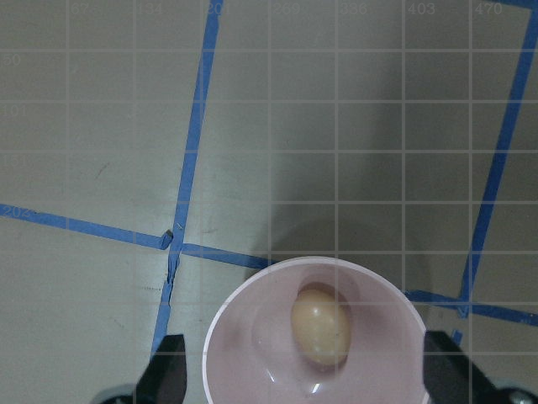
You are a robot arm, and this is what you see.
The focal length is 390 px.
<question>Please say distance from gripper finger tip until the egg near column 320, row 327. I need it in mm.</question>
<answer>129 mm.</answer>
